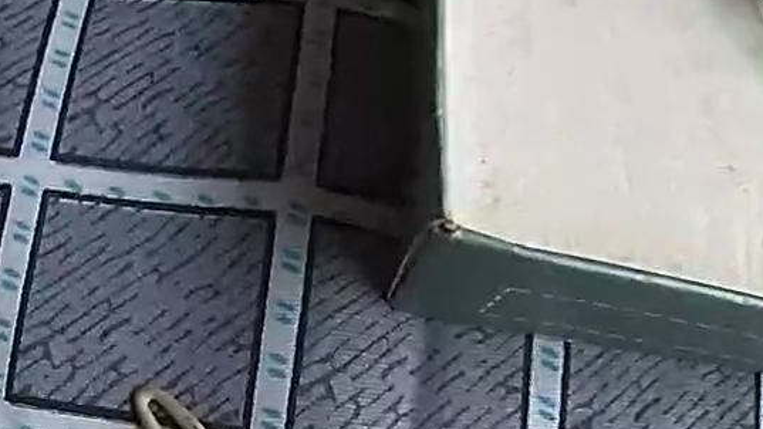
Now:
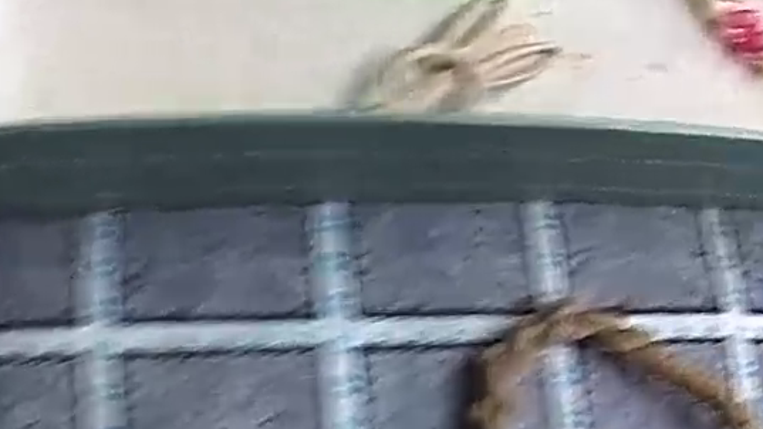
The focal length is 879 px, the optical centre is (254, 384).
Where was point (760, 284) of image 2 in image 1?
out of view
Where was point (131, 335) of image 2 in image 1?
out of view
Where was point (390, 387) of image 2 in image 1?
out of view
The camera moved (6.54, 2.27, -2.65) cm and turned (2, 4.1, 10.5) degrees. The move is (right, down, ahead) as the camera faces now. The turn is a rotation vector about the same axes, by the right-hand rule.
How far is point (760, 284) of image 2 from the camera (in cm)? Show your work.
Same point in image 1: out of view, so can't triangulate
Estimated depth ≈ 17.0 cm
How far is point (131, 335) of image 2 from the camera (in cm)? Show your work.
Same point in image 1: out of view, so can't triangulate
Estimated depth ≈ 16.0 cm
